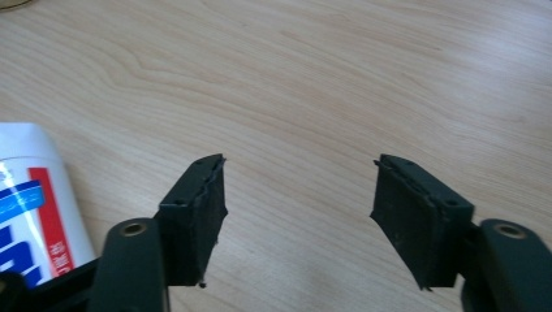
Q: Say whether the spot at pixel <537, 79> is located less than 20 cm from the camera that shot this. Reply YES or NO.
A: NO
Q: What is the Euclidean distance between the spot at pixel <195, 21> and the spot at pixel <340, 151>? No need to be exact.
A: 19 cm
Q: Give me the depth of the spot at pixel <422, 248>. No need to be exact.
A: 8 cm
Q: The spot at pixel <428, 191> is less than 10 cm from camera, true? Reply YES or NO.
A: YES
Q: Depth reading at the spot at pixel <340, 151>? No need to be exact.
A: 19 cm
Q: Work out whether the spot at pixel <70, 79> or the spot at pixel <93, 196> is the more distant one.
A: the spot at pixel <70, 79>
